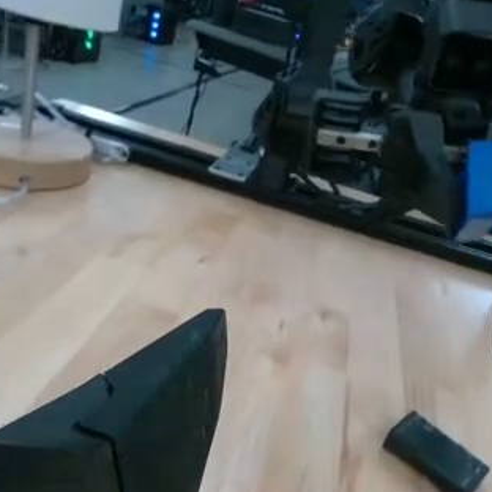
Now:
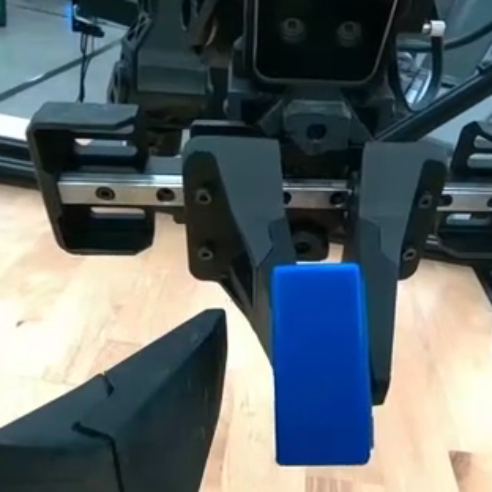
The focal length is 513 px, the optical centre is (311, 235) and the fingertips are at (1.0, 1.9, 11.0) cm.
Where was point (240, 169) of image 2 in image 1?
[423, 127]
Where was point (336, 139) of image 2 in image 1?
[471, 120]
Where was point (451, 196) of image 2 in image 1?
out of view
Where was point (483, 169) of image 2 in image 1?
out of view
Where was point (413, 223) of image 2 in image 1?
out of view
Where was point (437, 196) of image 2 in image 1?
out of view
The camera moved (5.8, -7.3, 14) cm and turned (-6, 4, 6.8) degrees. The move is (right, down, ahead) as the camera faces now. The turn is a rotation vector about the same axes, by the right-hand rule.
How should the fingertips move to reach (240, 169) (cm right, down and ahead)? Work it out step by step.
In image 1: (423, 127)
Lens distortion: small
Without the rotation = (423, 127) rotated by (6, -4, -6.8) degrees = (372, 60)
Shift in x = 372 − 240 = 132 px
Pixels from centre = 372 − 311 = 61 px
Depth = (focal length × move right − pixels from centre × move ahead) / shift = (513 × 5.8 − 61 × 14) / 132 = (2975.4 − 854) / 132 = 2121.4 / 132 = 16.1 cm
Right of the camera = (x − centre x) × depth / focal length = (240 − 311) × 16.1 / 513 = -2.2 cm
Down from the camera = (y − centre y) × depth / focal length = (169 − 235) × 16.1 / 513 = -2.1 cm
Offset = (right, down, depth) − fingertips = (-2.2, -2.1, 16.1) − (1.0, 1.9, 11.0) = (-3.2, -4.0, 5.1) cm
Would the fingertips close on that exact spot? no
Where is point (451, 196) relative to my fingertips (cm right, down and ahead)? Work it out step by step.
In image 1: out of view, so can't triangulate
Depth by eye ≈ 18.7 cm
Right of the camera = (x − centre x) × depth / focal length = (451 − 311) × 18.7 / 513 = 5.1 cm
Down from the camera = (y − centre y) × depth / focal length = (196 − 235) × 18.7 / 513 = -1.4 cm
Offset = (right, down, depth) − fingertips = (5.1, -1.4, 18.7) − (1.0, 1.9, 11.0) = (4.1, -3.3, 7.7) cm
Would the fingertips close on that exact spot? no
